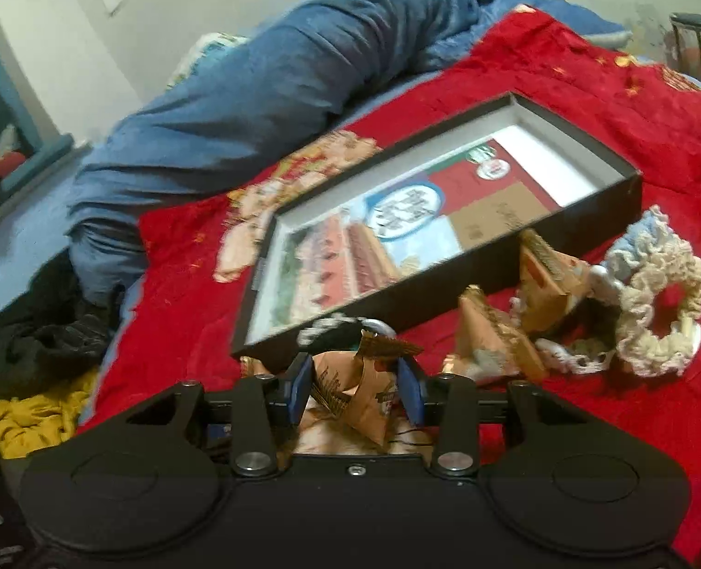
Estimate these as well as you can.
Prompt: What's the depth of the spot at pixel <600, 88> in this frame?
Response: The camera is separated from the spot at pixel <600, 88> by 290 millimeters.

Prompt: Please tell me the depth of the spot at pixel <395, 162> as seen from the camera.
Response: The picture puts the spot at pixel <395, 162> at a depth of 365 millimeters.

Prompt: What's the distance from my viewpoint to the spot at pixel <565, 184>?
Response: The distance from the camera to the spot at pixel <565, 184> comes out to 228 millimeters.

